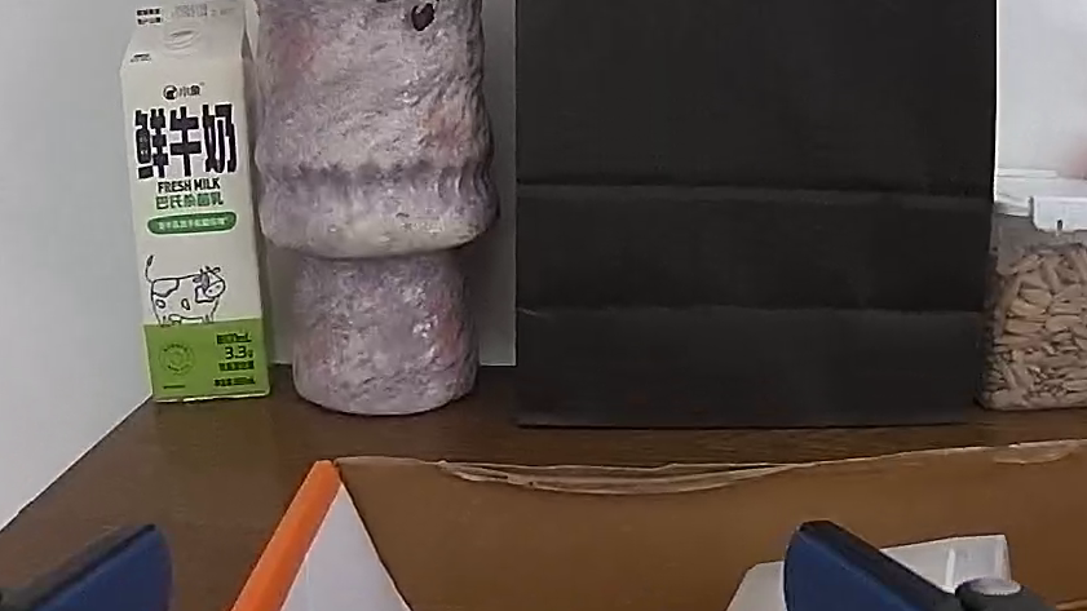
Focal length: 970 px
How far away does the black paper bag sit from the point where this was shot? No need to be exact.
around 46 cm
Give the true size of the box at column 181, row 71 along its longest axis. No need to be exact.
around 23 cm
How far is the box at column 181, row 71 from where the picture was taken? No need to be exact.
around 52 cm
